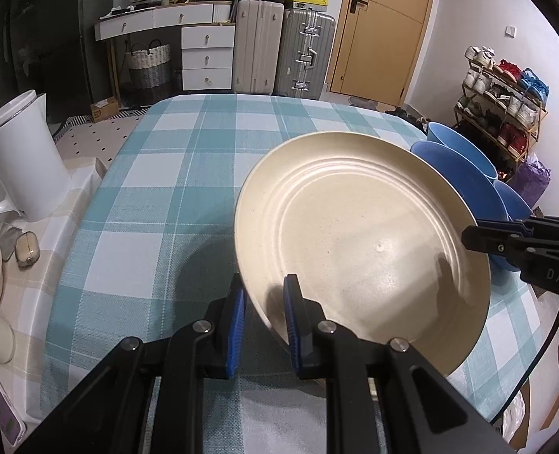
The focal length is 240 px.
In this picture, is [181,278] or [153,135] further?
[153,135]

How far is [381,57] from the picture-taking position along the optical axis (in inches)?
80.65

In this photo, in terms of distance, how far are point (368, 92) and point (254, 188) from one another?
9.768 feet

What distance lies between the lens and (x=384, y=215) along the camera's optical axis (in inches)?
8.63

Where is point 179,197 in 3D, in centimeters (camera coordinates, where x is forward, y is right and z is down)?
(31.1, -14.0, -4.1)

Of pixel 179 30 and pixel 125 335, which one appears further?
pixel 179 30

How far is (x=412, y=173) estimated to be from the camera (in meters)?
0.238

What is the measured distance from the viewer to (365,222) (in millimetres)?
211

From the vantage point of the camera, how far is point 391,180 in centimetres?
24.1

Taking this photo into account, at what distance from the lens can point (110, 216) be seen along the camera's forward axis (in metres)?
0.270

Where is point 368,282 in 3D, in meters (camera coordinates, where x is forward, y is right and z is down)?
(0.185, 0.075, 0.046)

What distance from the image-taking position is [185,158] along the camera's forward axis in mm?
372

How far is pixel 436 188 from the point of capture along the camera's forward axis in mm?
224

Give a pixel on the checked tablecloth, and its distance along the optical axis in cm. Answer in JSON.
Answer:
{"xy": [163, 193], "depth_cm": 31.2}

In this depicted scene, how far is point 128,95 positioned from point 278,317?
2.420 meters

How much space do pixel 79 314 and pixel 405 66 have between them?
10.913ft

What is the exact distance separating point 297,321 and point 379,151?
0.222 metres

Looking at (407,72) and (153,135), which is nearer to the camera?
(153,135)
